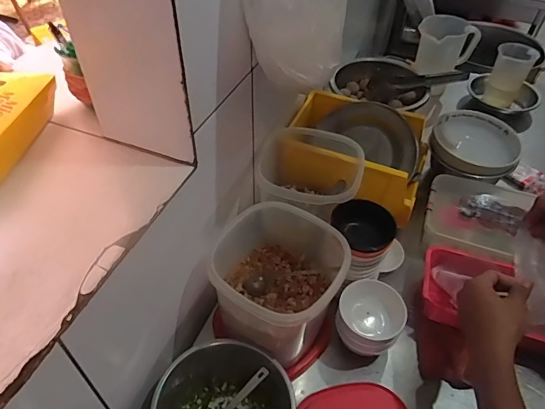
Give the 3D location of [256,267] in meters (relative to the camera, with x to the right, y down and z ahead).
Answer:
(-0.025, 0.095, 0.637)

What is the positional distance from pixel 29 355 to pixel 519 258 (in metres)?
0.581

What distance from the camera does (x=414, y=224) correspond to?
0.857 m

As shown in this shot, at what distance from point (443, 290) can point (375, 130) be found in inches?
13.26

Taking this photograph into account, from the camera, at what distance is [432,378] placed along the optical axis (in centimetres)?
62.8

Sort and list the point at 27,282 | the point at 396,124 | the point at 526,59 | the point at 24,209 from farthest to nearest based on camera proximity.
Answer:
the point at 526,59
the point at 396,124
the point at 24,209
the point at 27,282

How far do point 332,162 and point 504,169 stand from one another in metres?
0.337

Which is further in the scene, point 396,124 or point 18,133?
point 396,124

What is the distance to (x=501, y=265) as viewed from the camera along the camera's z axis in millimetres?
704

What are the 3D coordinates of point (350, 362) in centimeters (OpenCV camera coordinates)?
(11.7, 23.8, 64.1)

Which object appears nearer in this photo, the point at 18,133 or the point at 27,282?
the point at 27,282

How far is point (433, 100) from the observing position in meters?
1.175

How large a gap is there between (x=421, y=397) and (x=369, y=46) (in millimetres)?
1788

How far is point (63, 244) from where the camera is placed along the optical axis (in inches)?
16.54

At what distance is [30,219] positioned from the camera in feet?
1.437

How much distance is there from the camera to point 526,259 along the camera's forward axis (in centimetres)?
57.4

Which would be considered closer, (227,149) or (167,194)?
(167,194)

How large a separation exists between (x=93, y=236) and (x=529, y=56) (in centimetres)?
110.9

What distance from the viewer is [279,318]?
483mm

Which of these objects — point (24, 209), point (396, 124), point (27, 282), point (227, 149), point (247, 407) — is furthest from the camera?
point (396, 124)

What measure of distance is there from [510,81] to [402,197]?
58.2 cm

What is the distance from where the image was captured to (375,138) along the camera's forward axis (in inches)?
33.89

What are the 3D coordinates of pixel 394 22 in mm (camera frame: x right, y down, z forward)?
(563, -841, 1974)
